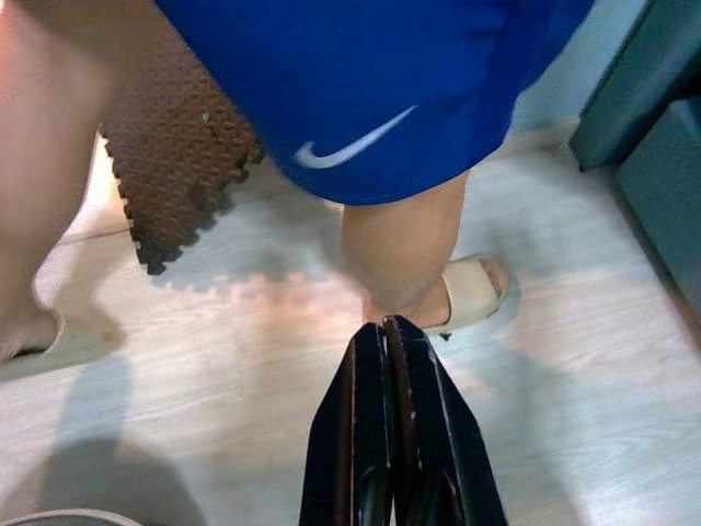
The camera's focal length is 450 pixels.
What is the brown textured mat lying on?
It is lying on the pale floor.
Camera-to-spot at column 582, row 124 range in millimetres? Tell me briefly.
Roughly 800mm from the viewpoint.
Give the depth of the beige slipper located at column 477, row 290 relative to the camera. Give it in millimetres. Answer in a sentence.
The depth is 684mm.
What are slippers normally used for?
Covering the feet, mostly indoors
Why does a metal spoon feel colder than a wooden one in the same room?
Metal carries heat away from your hand faster than wood does.
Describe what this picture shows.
A dark gripper points down toward a pale wood-look floor, where a person in blue shorts and light open-toed slippers stands near a brown textured mat.
